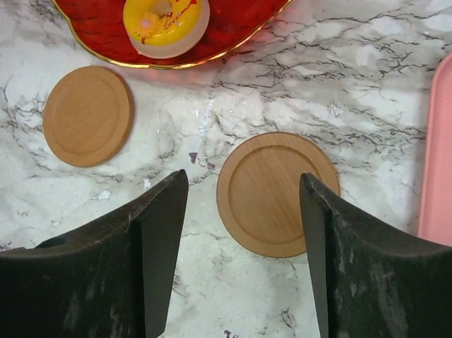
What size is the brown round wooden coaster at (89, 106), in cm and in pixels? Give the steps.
True size ≈ 8.9 cm
Edges: (72, 165), (104, 68)
Apparent size = sqrt((104 - 72)^2 + (165 - 68)^2) = 102 px
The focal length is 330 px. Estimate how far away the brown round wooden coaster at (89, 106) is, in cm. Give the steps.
Depth = focal length * true size / apparent size = 330 * 8.9 / 102 = 28.8 cm
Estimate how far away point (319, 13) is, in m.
0.256
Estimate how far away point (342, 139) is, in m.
0.239
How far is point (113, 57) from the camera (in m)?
0.255
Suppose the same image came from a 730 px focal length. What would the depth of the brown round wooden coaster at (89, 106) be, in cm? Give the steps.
Depth = focal length * true size / apparent size = 730 * 8.9 / 102 = 63.7 cm
